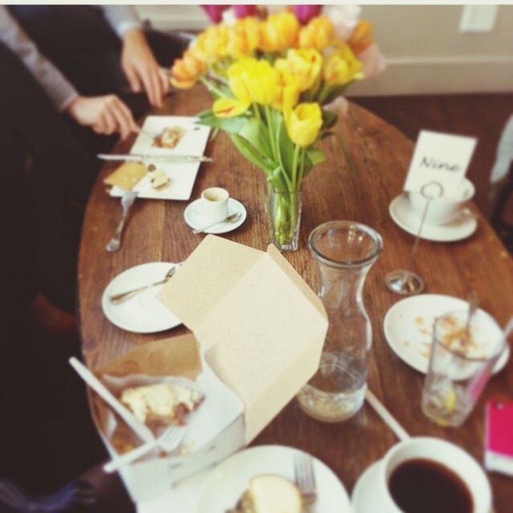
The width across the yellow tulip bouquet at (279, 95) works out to thirty centimetres.
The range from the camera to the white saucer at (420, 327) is ninety-nine centimetres.
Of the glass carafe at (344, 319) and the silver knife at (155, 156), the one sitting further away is the silver knife.
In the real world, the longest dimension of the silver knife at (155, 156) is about nineteen centimetres.
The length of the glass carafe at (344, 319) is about twenty-three centimetres.
